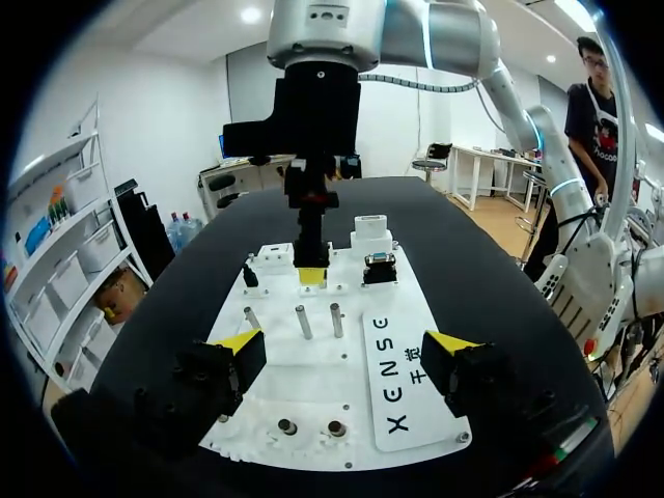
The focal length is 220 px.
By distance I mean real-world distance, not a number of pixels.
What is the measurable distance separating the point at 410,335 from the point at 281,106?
0.23 meters

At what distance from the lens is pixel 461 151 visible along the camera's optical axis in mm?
2318

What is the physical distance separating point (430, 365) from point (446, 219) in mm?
399

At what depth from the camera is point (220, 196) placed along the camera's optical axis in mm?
2448

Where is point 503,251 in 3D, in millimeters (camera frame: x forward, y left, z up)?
(303, -279, 3)

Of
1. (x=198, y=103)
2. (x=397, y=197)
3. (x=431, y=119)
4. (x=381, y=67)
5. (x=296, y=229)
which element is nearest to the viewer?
(x=296, y=229)

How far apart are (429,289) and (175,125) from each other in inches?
107.41

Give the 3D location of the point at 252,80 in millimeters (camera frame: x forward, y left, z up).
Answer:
(2241, 1306, 2527)

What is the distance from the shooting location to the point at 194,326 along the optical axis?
0.744 feet

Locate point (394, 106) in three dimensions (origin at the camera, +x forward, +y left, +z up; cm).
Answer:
(242.2, -71.4, 200.1)

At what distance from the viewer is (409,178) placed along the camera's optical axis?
0.75 meters

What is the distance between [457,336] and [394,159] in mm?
3036

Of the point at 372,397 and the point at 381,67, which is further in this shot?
the point at 381,67

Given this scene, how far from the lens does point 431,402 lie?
0.432ft

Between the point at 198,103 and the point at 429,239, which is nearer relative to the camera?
the point at 429,239

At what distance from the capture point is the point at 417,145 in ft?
8.82

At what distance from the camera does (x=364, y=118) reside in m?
2.53

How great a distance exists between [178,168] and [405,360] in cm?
261.5

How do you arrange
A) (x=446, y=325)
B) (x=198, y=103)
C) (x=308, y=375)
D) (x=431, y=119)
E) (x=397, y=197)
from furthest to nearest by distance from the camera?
(x=431, y=119), (x=198, y=103), (x=397, y=197), (x=446, y=325), (x=308, y=375)

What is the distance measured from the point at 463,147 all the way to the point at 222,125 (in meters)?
3.26

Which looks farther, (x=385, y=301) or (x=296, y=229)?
(x=296, y=229)

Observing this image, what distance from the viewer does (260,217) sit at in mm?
530

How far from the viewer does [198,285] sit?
0.30 m
